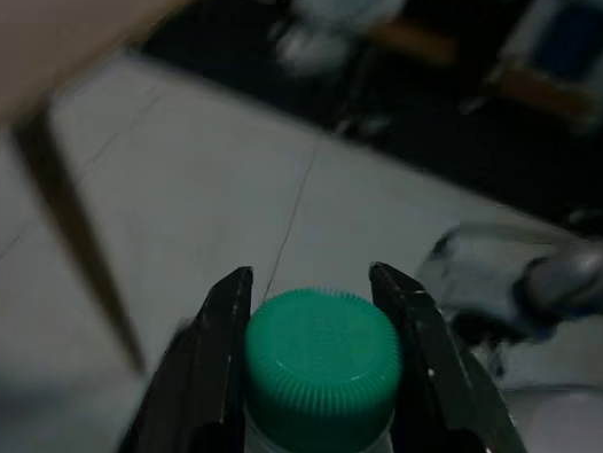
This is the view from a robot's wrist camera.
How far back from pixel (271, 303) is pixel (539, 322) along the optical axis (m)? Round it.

0.33 meters.

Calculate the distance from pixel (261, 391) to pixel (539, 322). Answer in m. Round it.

0.40 meters.

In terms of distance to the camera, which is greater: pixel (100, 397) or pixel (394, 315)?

Pixel (100, 397).

